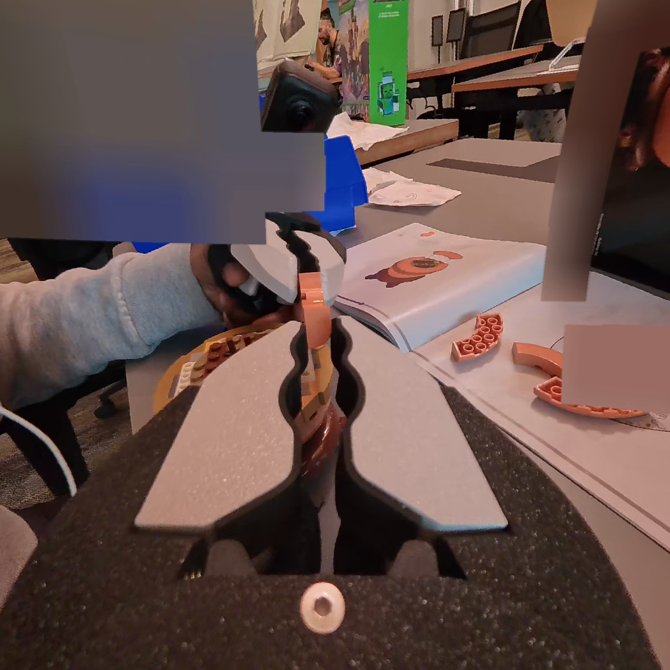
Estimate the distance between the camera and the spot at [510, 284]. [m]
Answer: 0.303 meters
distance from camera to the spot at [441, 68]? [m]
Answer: 2.128 meters
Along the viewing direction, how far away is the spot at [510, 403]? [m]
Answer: 0.213 meters
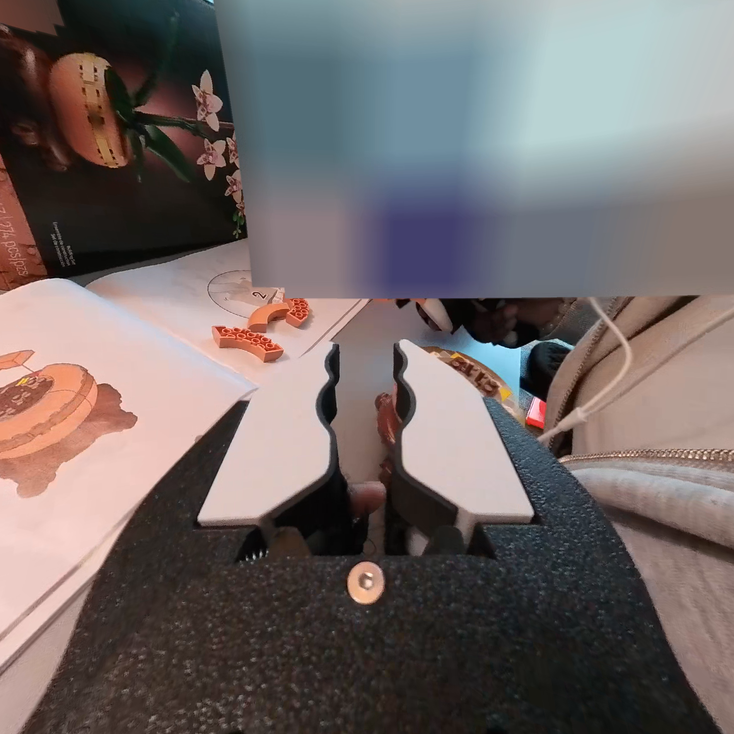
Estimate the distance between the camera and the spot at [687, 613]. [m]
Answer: 0.103 meters
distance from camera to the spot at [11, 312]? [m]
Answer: 0.193 meters
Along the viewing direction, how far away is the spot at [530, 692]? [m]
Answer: 0.039 meters
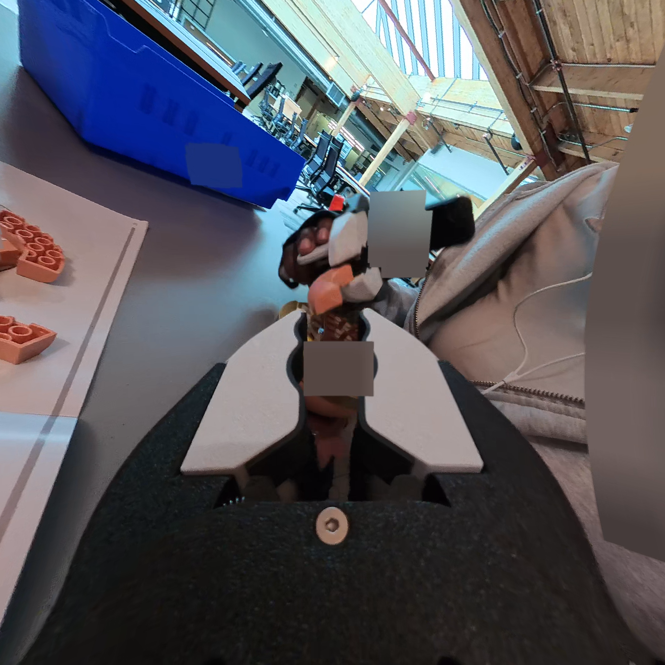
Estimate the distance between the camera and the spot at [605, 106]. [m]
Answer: 3.324 meters
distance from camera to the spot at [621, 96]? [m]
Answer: 2.883 meters
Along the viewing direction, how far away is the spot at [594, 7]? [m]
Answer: 2.704 meters
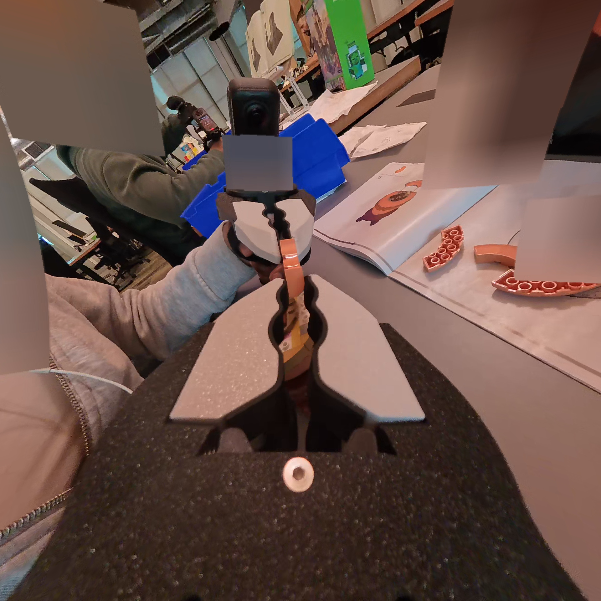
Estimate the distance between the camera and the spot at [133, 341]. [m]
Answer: 0.363 meters
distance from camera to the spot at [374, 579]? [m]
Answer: 0.038 meters
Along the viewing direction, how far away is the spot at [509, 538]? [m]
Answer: 0.045 meters
